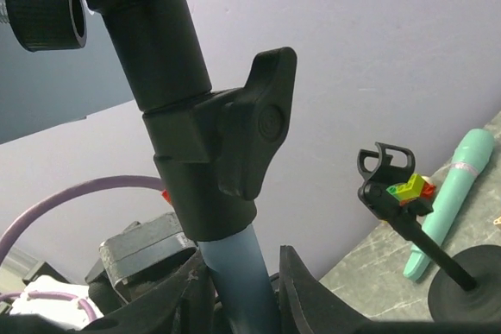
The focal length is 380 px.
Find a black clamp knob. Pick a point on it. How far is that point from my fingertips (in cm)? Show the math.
Where the fingertips would meet: at (245, 252), depth ≈ 14.9 cm
Black clamp knob: at (254, 116), depth ≈ 9.7 cm
Ahead = object depth - fingertip depth = 9.7 - 14.9 = -5.2 cm
Right of the fingertips ≈ 0.4 cm
Down from the fingertips ≈ -4.1 cm
Straight-line distance = sqrt(ahead^2 + right^2 + down^2) = sqrt((-5.2)^2 + 0.4^2 + (-4.1)^2) = 6.6 cm
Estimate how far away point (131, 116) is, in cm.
61.9
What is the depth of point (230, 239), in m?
0.115
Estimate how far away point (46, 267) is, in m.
0.488
